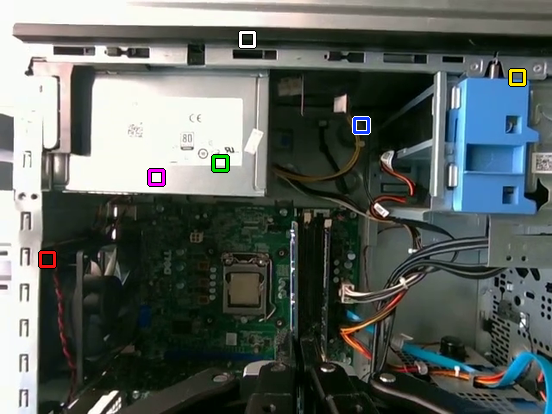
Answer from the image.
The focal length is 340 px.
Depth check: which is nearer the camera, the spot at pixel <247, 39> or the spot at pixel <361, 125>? The spot at pixel <247, 39>, by the look of it.
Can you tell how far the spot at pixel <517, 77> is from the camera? 20.6cm, roughly.
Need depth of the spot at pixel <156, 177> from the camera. Looks like 22.0cm.
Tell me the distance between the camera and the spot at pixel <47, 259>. Around 21.7cm.
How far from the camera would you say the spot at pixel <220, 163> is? Maybe 21.9cm.
